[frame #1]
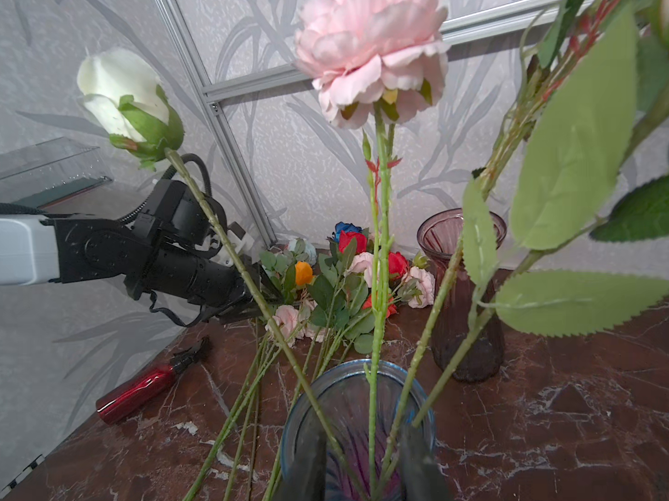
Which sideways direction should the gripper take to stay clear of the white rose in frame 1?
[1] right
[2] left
1
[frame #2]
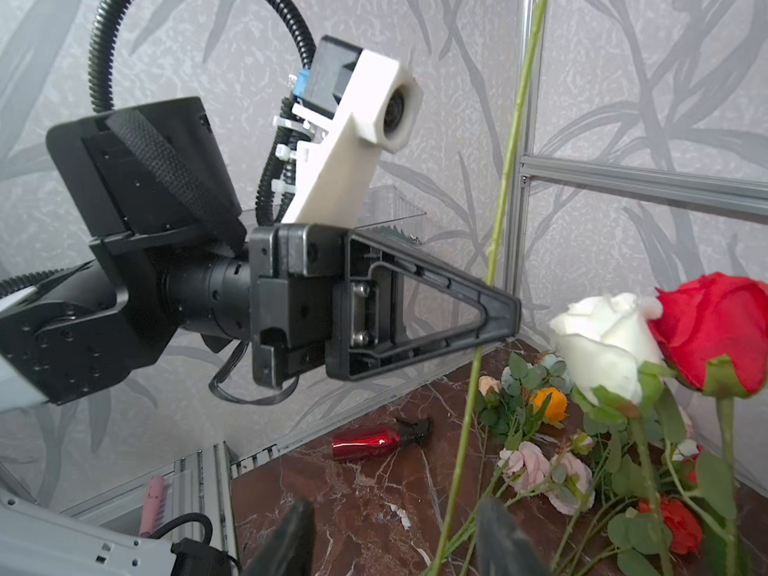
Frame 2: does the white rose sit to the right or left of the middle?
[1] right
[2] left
1
